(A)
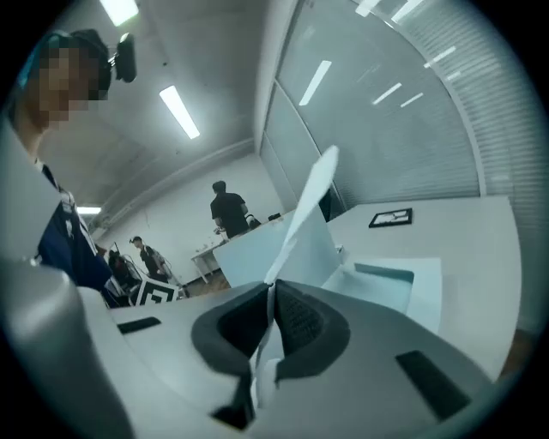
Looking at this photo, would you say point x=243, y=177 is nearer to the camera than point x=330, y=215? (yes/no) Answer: no
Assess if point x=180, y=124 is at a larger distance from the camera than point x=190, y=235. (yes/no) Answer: no
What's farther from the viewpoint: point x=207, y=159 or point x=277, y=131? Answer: point x=207, y=159
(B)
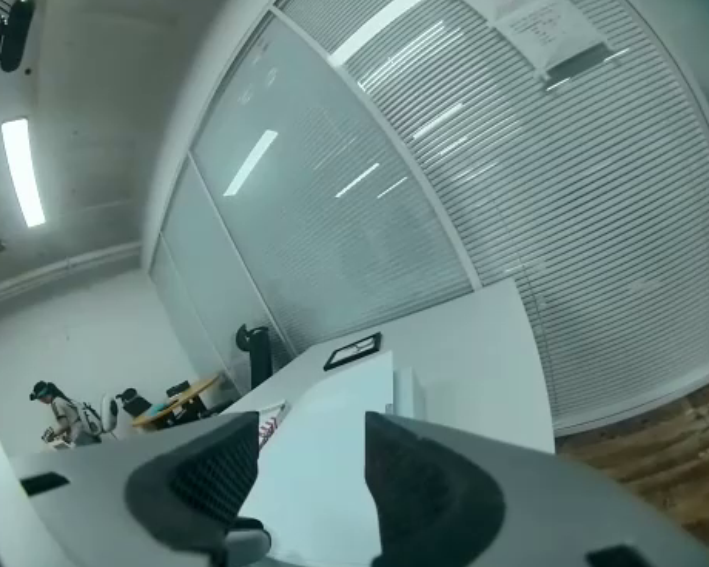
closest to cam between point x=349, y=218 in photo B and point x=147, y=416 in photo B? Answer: point x=349, y=218 in photo B
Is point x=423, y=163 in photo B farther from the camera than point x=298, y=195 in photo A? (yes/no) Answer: no
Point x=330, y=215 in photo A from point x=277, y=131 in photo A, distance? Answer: 1.41 meters
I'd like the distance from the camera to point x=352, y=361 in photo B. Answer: 0.73 meters
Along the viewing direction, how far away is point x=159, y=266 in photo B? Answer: 2.17 meters
